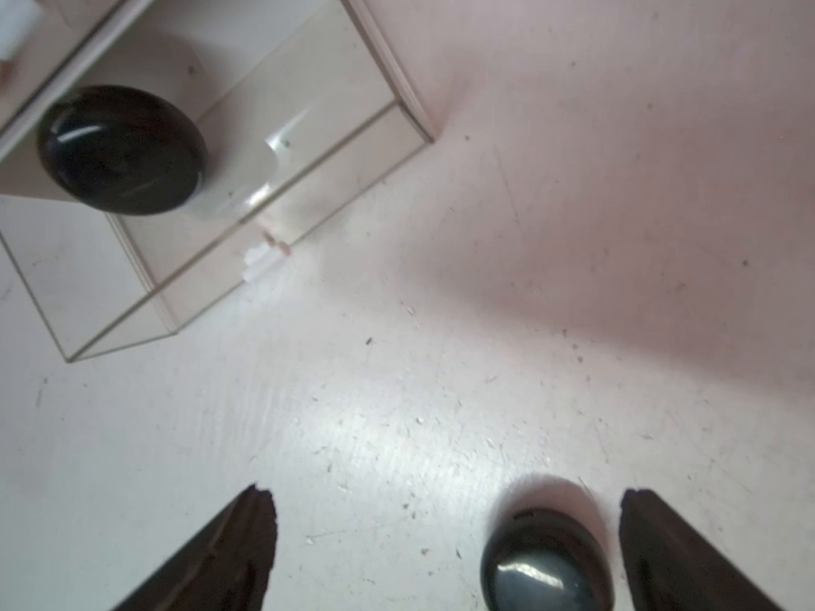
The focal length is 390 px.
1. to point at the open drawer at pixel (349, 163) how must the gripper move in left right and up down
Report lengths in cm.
About 4.5 cm to the left and 5.9 cm up.
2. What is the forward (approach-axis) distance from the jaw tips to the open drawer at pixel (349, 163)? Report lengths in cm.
About 10.2 cm along the axis.
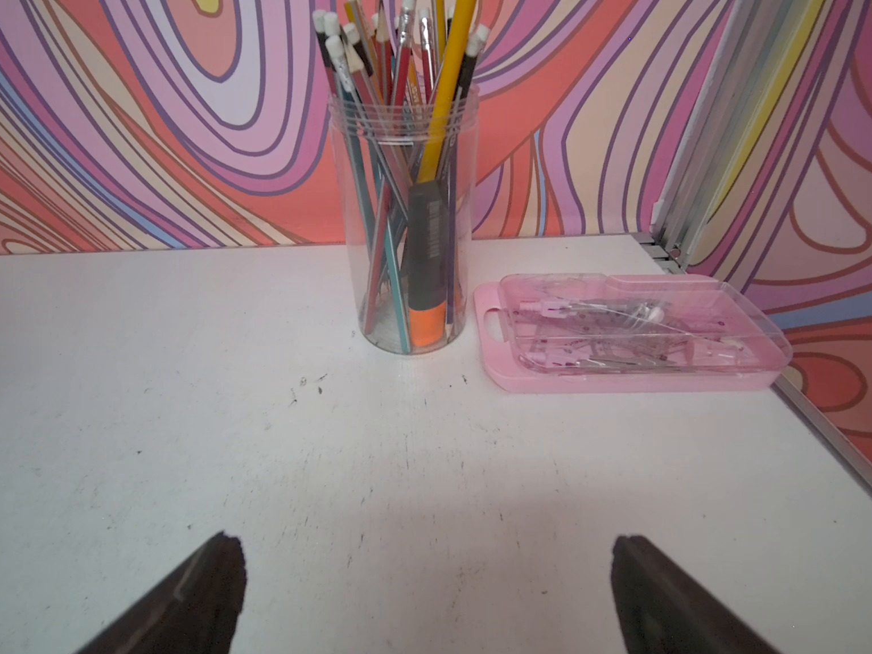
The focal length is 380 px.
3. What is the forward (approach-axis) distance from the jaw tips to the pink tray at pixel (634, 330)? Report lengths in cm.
About 20.4 cm along the axis.
